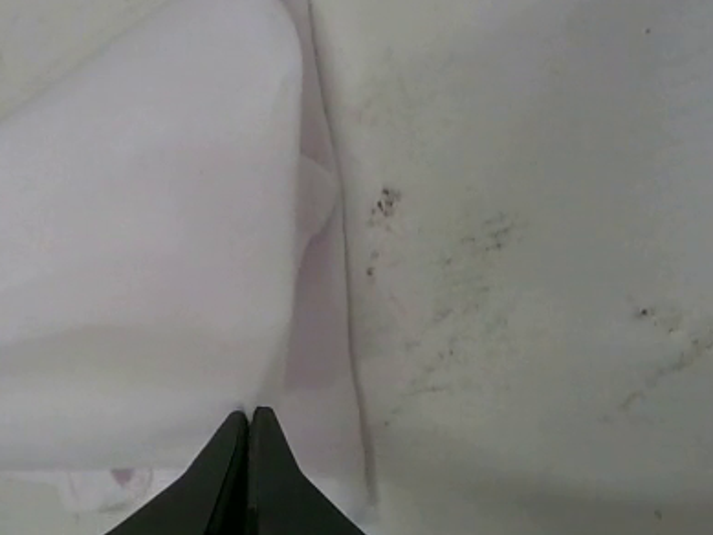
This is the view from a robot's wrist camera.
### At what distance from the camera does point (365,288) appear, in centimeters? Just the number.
19.3

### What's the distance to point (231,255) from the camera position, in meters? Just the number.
0.211

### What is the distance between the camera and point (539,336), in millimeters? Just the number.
165

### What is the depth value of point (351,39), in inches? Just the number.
7.7

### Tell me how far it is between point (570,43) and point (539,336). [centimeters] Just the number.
6.2

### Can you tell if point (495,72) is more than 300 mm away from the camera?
No

